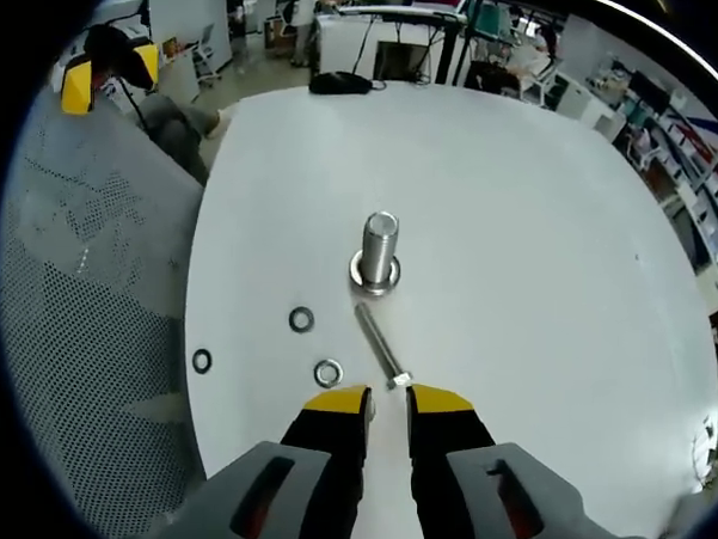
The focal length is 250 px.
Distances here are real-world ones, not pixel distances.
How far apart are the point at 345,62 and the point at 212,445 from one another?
222.2cm

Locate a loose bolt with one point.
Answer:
[381, 344]

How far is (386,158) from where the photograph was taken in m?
0.27

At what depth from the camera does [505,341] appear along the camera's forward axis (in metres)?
0.17

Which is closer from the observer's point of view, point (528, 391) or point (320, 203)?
point (528, 391)

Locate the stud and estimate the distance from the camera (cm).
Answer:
(379, 251), 14.2 cm

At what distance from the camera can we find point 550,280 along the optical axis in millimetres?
195

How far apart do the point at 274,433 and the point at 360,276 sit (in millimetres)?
124

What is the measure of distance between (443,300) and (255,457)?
0.16 meters

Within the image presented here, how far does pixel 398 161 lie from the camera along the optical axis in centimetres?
26.5

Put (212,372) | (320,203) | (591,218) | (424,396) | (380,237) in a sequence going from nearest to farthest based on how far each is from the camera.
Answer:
(424,396) < (380,237) < (212,372) < (320,203) < (591,218)

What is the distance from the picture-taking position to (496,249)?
0.21 meters

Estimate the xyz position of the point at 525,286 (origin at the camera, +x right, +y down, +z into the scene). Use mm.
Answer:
(148, 14, 191)

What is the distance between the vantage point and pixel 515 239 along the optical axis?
21.6 centimetres

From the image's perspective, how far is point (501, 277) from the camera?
0.20 metres

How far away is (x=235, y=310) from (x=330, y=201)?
12.8 centimetres

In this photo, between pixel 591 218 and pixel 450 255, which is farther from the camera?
pixel 591 218

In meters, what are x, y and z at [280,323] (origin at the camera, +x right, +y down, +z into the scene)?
(-0.057, 0.038, 0.173)

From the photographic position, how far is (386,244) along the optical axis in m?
0.14
